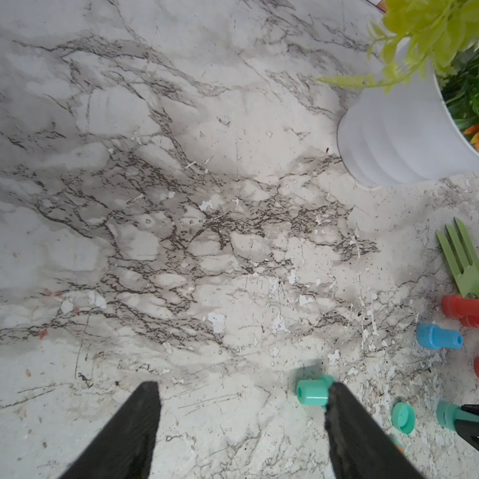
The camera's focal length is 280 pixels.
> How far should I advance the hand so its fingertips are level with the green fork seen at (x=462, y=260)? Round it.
26 cm
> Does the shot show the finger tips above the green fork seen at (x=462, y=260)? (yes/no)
no
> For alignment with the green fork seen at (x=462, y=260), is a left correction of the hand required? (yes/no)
no
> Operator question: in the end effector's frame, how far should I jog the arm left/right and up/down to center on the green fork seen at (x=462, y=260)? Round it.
30 cm to the right, 11 cm down
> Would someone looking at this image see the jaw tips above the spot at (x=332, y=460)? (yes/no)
yes
